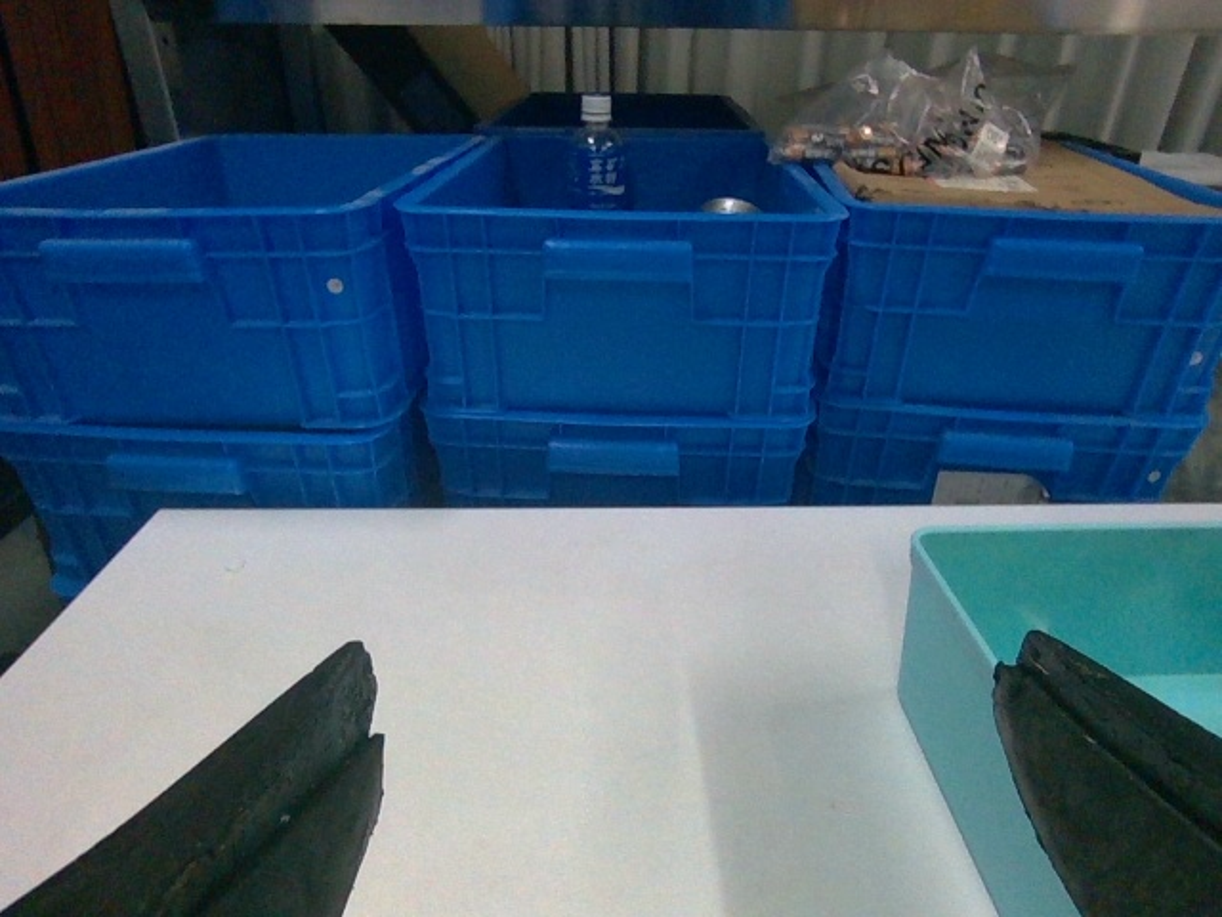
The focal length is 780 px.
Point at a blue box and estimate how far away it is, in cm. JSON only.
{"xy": [663, 306], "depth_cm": 55.8}
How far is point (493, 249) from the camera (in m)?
0.540
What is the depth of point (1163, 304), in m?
0.580
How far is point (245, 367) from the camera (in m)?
0.548
